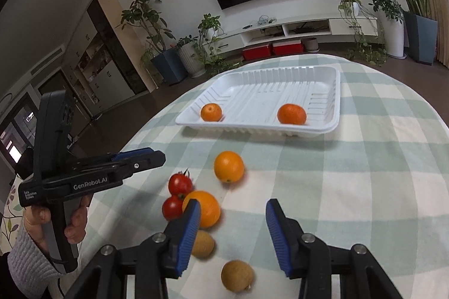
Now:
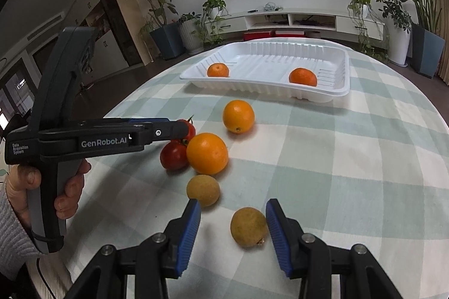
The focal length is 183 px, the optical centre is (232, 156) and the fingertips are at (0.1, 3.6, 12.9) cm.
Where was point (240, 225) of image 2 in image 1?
[228, 277]
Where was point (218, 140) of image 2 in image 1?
[210, 196]
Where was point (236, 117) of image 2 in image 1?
[225, 170]
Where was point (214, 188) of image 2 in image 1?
[208, 243]
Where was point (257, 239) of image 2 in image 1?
[244, 286]
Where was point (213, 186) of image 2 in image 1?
[207, 241]
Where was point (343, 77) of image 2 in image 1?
[333, 105]
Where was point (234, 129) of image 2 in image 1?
[225, 181]
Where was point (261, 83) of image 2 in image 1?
[250, 126]
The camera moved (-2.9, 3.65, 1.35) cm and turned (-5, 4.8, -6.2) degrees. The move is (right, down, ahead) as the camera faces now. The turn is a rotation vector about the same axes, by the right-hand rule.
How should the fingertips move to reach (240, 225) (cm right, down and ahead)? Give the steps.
In image 1: (228, 277)
Lens distortion: too large to triangulate
Depth ≈ 11.3 cm
Right of the camera ≈ 0.5 cm
Down from the camera ≈ 4.5 cm
Offset = (right, down, depth) - fingertips = (0.5, 4.5, 11.3) - (0.1, 3.6, 12.9) = (0.4, 0.9, -1.6) cm
Would the fingertips close on that exact spot? yes
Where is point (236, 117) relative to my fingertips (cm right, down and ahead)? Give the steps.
In image 1: (225, 170)
Lens distortion: small
Without the rotation = (225, 170) rotated by (5, -4.8, 6.2) degrees = (209, 152)
Shift in y = 152 - 117 = 35 px
Pixels from centre = 152 - 156 = -4 px
Depth = (focal length · move down - pixels from centre · move ahead) / shift = (183 · 3.65 - (-4) · 1.35) / 35 = (667.95 - (-5.4)) / 35 = 673.35 / 35 = 19.2 cm
Right of the camera = (x - centre x) · depth / focal length = (236 - 232) · 19.2 / 183 = 0.4 cm
Down from the camera = (y - centre y) · depth / focal length = (117 - 156) · 19.2 / 183 = -4.1 cm
Offset = (right, down, depth) - fingertips = (0.4, -4.1, 19.2) - (0.1, 3.6, 12.9) = (0.3, -7.7, 6.3) cm
Would the fingertips close on that exact spot? no
